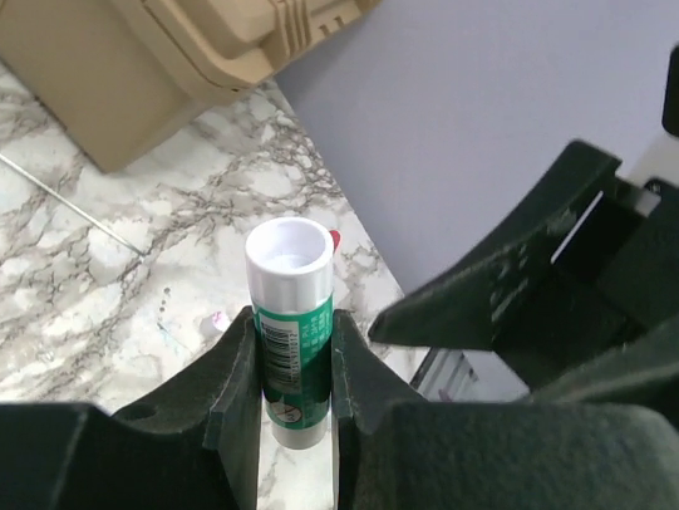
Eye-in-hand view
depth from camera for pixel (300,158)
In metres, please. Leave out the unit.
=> 0.710
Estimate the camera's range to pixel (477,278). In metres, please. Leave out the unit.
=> 0.194
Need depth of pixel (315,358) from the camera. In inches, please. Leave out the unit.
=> 4.0
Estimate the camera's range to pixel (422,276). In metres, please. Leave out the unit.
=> 0.797
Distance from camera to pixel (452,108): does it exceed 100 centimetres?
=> nope
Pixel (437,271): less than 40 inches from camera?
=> yep
